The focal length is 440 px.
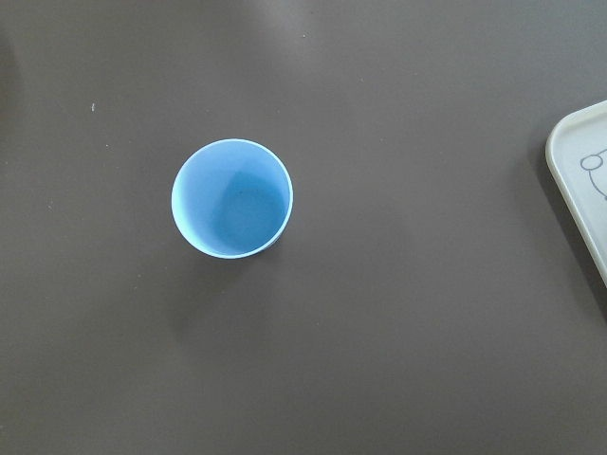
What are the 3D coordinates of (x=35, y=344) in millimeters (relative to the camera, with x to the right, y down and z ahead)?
(-213, 91, 350)

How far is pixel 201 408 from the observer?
1.114 feet

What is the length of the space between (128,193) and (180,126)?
72 mm

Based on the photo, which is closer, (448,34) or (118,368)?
(118,368)

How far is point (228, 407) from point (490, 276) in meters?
0.229

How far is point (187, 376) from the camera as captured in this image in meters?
0.343

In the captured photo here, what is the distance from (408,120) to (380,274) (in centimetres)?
13.1

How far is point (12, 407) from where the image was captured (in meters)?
0.342

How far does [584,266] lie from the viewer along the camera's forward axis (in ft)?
1.144

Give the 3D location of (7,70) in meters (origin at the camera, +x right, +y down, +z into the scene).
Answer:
(-0.262, -0.141, 0.387)

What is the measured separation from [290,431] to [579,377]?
22.4 centimetres

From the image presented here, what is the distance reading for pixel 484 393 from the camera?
0.336 meters

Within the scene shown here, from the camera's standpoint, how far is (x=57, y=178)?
1.216 feet

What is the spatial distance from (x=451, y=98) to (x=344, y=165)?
0.108 metres

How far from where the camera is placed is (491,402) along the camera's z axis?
0.335 meters

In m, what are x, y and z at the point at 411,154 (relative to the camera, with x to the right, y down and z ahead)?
(0.089, -0.062, 0.366)

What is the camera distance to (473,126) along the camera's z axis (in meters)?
0.368

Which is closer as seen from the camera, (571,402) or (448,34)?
(571,402)

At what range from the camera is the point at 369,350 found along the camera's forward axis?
343 mm

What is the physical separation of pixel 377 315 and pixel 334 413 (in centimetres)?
8.2
